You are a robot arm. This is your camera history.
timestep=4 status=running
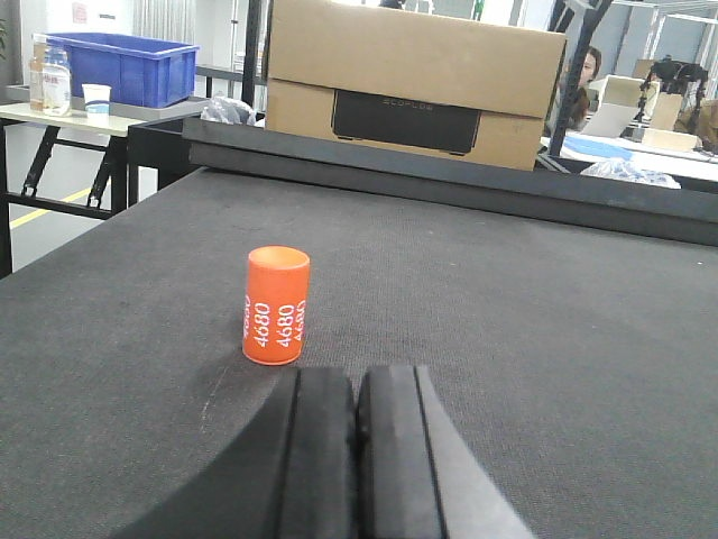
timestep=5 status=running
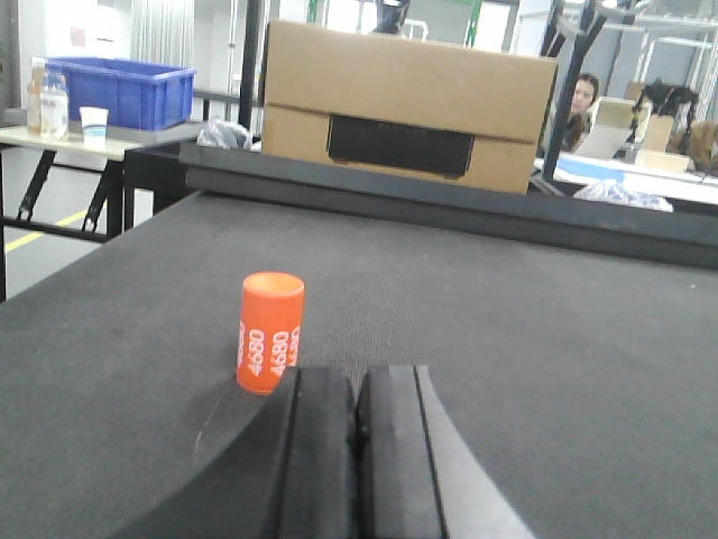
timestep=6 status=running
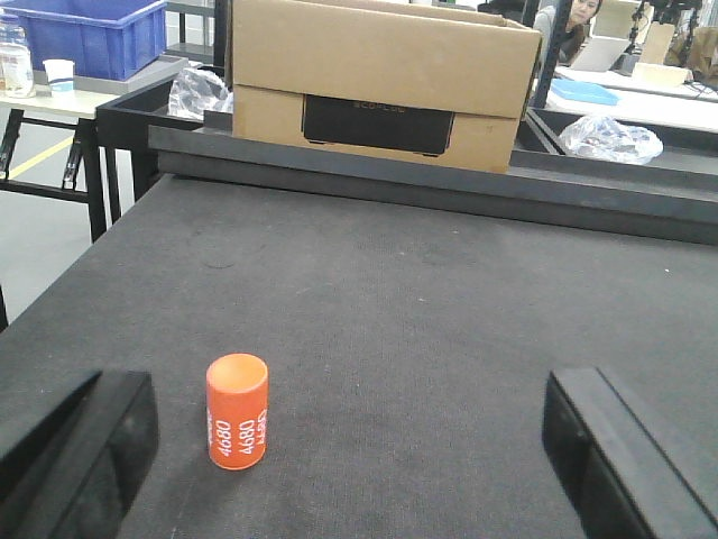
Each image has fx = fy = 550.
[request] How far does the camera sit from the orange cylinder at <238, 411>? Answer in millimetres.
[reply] 400 mm
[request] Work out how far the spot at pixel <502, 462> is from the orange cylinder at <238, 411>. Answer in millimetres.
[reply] 227 mm
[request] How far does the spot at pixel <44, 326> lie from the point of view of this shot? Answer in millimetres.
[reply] 561 mm
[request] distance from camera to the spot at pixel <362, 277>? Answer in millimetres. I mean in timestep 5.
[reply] 659 mm
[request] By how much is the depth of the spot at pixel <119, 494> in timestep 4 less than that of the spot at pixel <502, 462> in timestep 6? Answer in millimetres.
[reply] 185 mm
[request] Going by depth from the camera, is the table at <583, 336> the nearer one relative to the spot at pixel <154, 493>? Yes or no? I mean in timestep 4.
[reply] No
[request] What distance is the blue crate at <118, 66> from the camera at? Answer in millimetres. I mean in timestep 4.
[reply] 1463 mm
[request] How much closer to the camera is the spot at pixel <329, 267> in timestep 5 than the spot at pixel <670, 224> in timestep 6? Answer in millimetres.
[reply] 225 mm
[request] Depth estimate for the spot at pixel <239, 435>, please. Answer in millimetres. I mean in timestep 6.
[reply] 412 mm
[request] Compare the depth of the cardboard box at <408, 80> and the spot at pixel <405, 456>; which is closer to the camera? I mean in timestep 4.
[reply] The spot at pixel <405, 456>
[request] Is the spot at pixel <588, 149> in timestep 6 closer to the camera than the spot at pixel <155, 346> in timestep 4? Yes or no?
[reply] No
